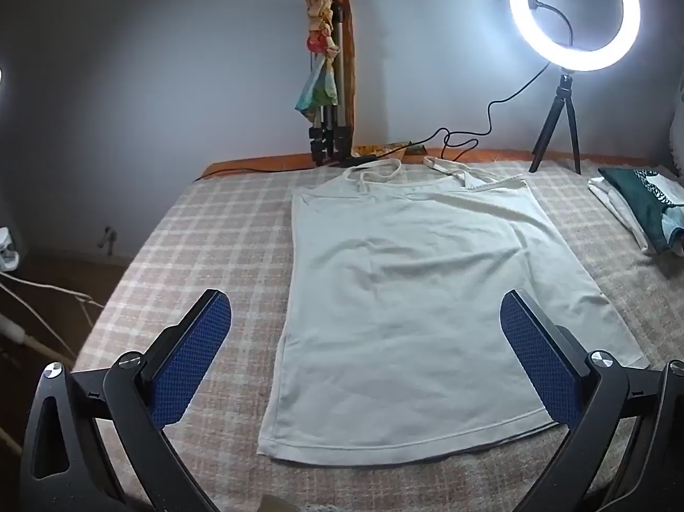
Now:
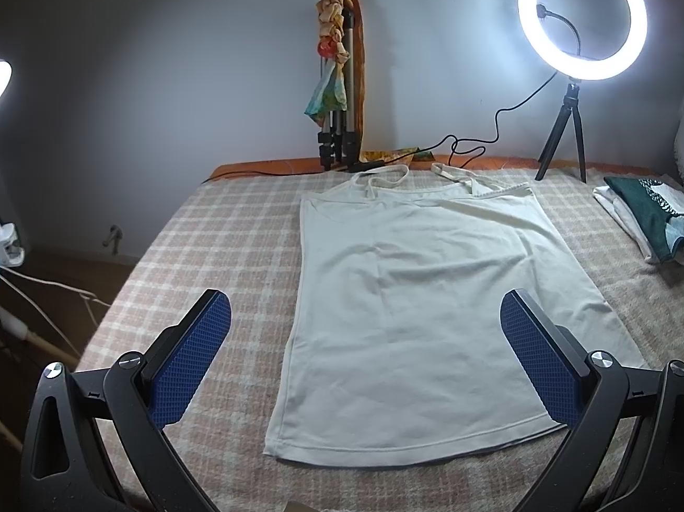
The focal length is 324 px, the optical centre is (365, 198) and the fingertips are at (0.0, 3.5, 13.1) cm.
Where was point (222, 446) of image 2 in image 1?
[216, 446]
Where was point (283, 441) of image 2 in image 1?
[277, 440]
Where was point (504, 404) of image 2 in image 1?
[500, 399]
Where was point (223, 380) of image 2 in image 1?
[216, 379]
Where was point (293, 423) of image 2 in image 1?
[286, 422]
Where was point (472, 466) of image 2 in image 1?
[469, 463]
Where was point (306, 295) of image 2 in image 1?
[298, 292]
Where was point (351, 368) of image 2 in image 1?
[345, 364]
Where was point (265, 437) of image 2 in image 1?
[259, 436]
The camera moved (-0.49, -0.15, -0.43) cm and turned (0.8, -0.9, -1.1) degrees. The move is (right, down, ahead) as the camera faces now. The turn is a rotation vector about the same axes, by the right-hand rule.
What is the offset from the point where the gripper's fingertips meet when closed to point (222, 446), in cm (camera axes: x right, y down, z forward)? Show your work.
Match in image 1: (216, 446)
Lens distortion: too large to triangulate
Depth by eye: about 18.9 cm
Right of the camera: about -11.9 cm
Down from the camera: about 20.6 cm
From the fingertips = (right, down, depth) - fingertips = (-11.9, 20.6, 18.9) - (0.0, 3.5, 13.1) = (-11.9, 17.1, 5.8) cm
If I closed now, would that point be between the fingertips? no
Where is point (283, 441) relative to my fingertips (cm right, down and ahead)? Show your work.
Match in image 1: (277, 440)
Lens distortion: too large to triangulate
Depth by eye: about 19.7 cm
Right of the camera: about -6.5 cm
Down from the camera: about 19.3 cm
From the fingertips = (right, down, depth) - fingertips = (-6.5, 19.3, 19.7) - (0.0, 3.5, 13.1) = (-6.5, 15.8, 6.6) cm
If I closed now, would that point be between the fingertips? no
